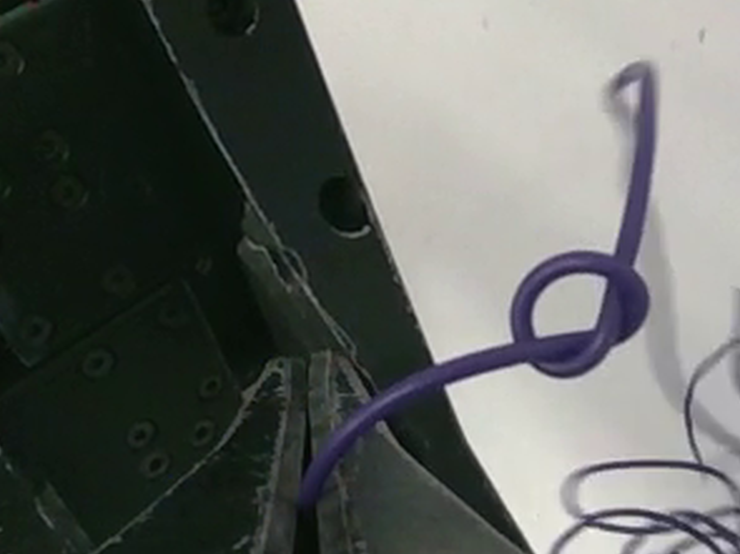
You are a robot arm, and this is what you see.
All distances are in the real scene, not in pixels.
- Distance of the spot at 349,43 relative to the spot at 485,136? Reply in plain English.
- The estimated distance from the spot at 349,43 to the spot at 485,136 is 13.8 centimetres.
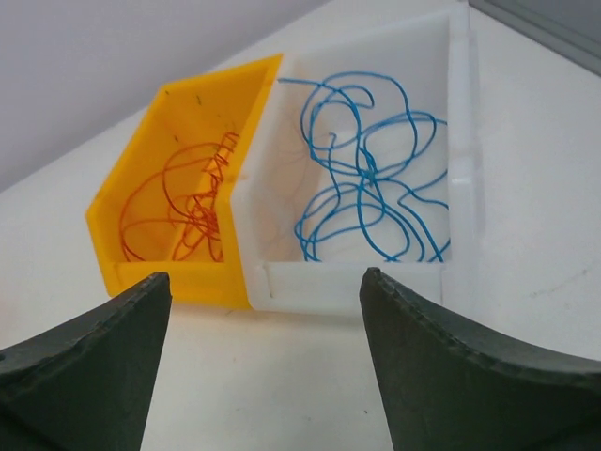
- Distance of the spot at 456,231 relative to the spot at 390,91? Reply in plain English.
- The estimated distance from the spot at 456,231 to the spot at 390,91 is 15.1 centimetres.
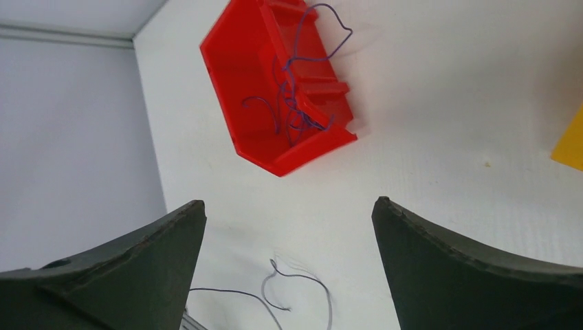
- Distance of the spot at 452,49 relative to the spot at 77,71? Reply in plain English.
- The estimated distance from the spot at 452,49 to the spot at 77,71 is 75.1 centimetres.
